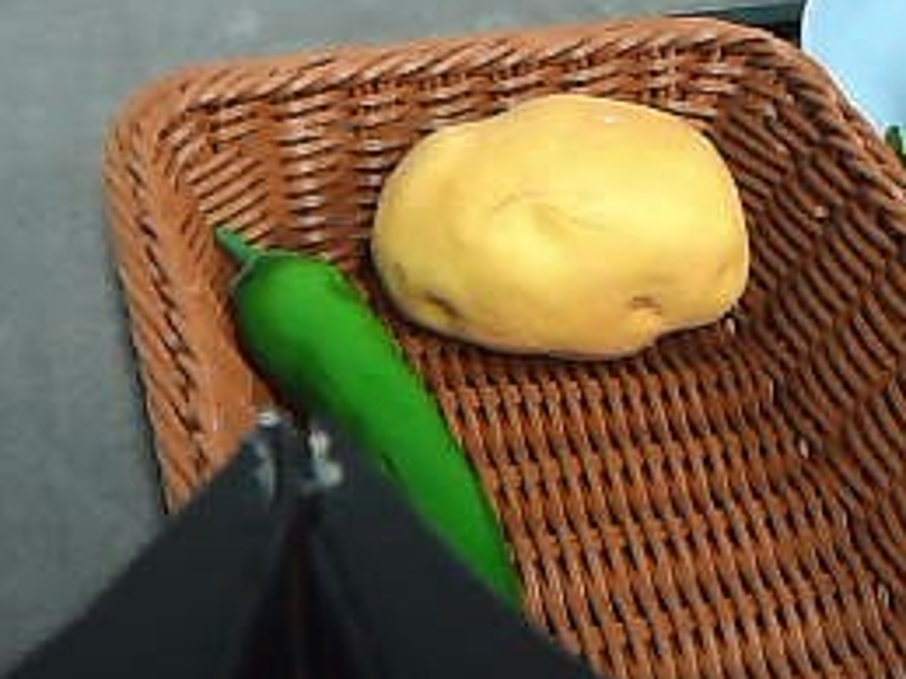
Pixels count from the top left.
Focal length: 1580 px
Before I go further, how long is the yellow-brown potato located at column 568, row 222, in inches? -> Best guess, 3.5 in.
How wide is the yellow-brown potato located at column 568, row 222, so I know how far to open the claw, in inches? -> Roughly 2.4 in.
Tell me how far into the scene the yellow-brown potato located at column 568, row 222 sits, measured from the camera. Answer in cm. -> It's about 36.5 cm away.
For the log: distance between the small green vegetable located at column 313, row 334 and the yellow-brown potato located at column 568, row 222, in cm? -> Approximately 6.5 cm.
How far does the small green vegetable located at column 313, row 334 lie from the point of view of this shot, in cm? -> The small green vegetable located at column 313, row 334 sits about 37.3 cm away.
